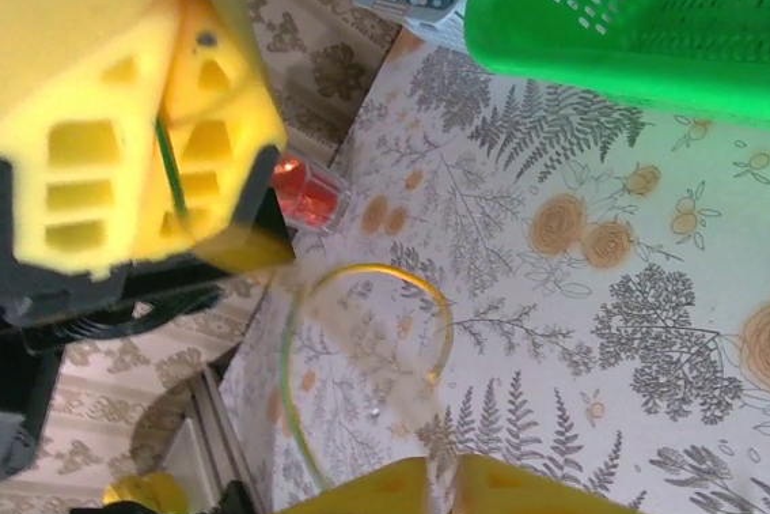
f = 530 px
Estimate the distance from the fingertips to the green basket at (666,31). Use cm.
30.6 centimeters
